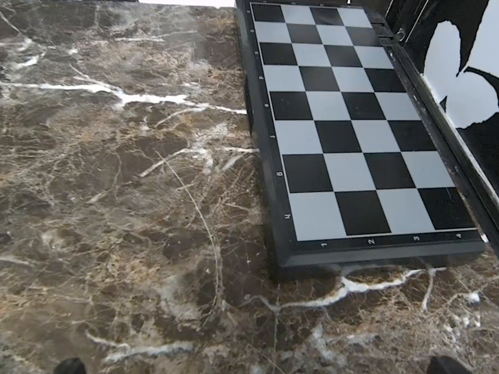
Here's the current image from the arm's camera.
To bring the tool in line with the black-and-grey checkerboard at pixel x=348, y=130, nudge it right.
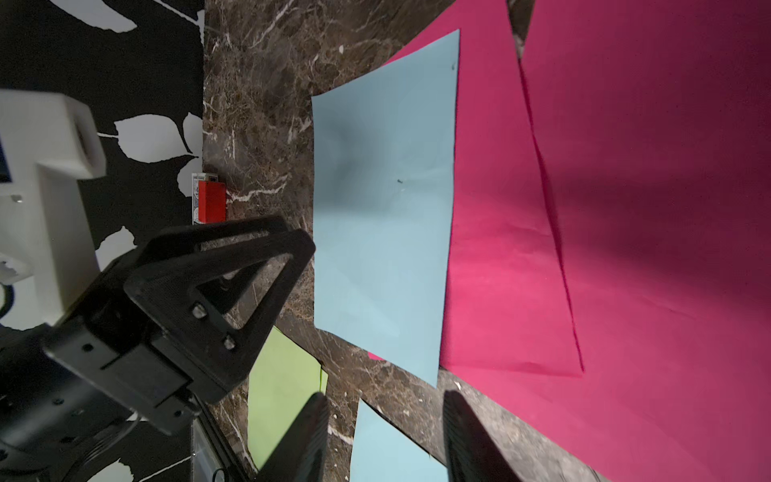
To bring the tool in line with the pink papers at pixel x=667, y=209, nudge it right.
